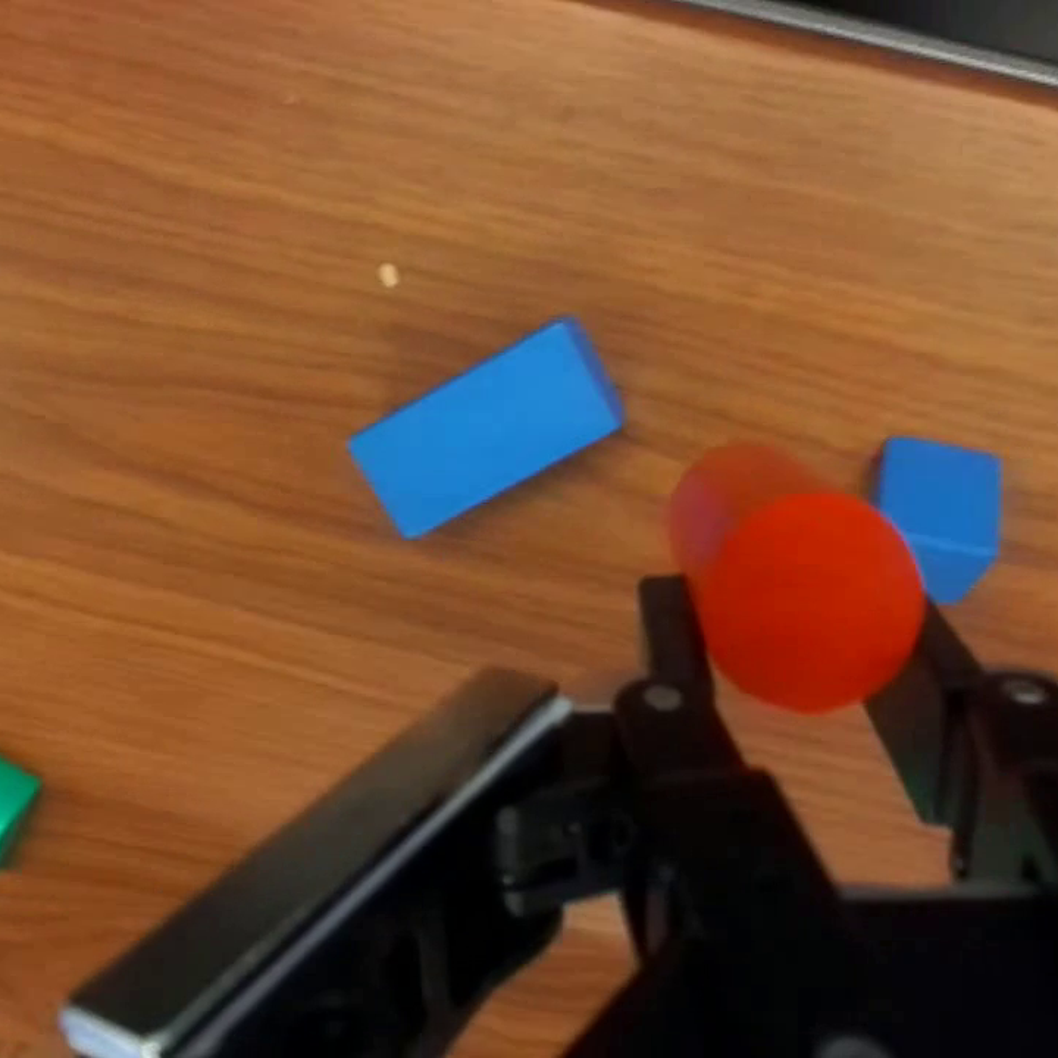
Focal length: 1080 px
How long is the blue block at (522, 413) in reality? Give it in inches.
Answer:
That's around 2.5in.
